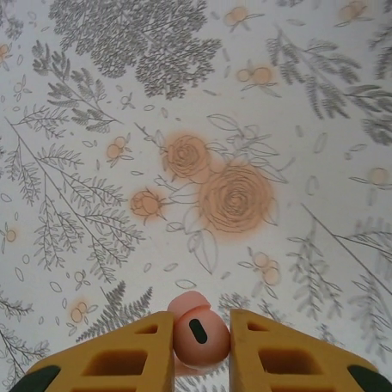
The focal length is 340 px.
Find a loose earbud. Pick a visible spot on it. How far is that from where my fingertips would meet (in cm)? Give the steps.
Where the fingertips would meet: at (202, 329), depth ≈ 9.4 cm
Loose earbud: at (199, 331), depth ≈ 8.6 cm
Forward = object depth − fingertip depth = 8.6 − 9.4 = -0.8 cm
Right of the fingertips ≈ -0.1 cm
Down from the fingertips ≈ -0.2 cm
Total distance = √(forward² + right² + down²) = √((-0.8)² + (-0.1)² + (-0.2)²) = 0.8 cm
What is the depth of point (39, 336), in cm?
22.2
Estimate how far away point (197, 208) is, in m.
0.205
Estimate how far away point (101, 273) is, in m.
0.217
